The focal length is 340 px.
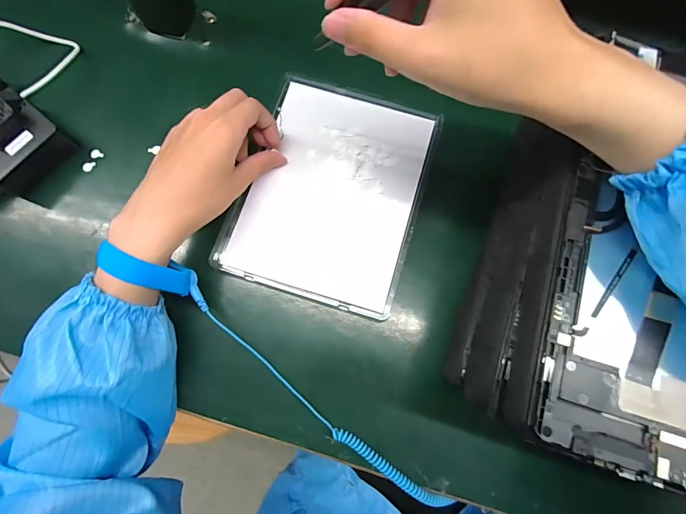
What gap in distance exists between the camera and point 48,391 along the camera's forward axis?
217 millimetres

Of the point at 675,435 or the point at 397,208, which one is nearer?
the point at 675,435

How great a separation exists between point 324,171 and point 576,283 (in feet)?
0.744

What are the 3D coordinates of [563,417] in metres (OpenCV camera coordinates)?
(0.104, 0.076, 0.161)

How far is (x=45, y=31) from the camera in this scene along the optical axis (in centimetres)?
36.4

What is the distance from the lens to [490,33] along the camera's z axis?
6.06 inches

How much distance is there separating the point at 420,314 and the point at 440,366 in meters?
0.047

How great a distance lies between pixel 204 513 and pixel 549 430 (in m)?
1.036

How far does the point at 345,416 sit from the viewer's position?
0.282 m

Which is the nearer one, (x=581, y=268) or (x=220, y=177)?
(x=581, y=268)

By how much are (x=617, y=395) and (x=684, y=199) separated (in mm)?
94

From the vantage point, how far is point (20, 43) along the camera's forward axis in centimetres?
35.5

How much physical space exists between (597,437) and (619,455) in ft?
0.037

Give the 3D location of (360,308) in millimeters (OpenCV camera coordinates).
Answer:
(15, 45, 296)

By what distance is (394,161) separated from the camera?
13.02 inches

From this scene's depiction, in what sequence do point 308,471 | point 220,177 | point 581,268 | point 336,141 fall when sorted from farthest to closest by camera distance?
point 308,471, point 336,141, point 220,177, point 581,268

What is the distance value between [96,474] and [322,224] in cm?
26.2

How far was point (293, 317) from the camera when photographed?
30.9 cm

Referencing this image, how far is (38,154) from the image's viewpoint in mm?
320

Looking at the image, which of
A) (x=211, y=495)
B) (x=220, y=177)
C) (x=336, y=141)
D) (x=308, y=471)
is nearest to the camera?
(x=220, y=177)

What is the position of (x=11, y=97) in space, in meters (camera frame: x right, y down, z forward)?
(-0.307, -0.148, 0.315)

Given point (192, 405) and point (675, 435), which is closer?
point (675, 435)

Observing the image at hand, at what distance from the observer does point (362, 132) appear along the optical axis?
13.39 inches
